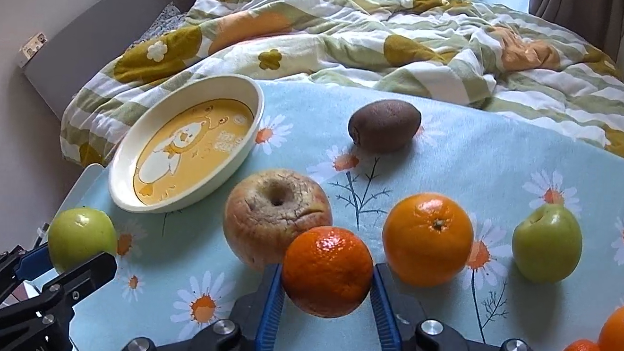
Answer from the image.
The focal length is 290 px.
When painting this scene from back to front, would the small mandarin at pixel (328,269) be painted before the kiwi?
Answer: no
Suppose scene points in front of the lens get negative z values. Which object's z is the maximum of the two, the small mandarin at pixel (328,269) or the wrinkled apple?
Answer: the small mandarin
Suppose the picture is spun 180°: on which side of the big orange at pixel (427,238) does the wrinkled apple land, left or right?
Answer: right
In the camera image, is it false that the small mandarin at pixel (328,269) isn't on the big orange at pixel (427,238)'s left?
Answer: yes
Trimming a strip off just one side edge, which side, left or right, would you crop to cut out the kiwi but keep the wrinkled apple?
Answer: right
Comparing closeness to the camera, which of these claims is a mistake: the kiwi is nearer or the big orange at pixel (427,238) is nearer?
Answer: the kiwi is nearer
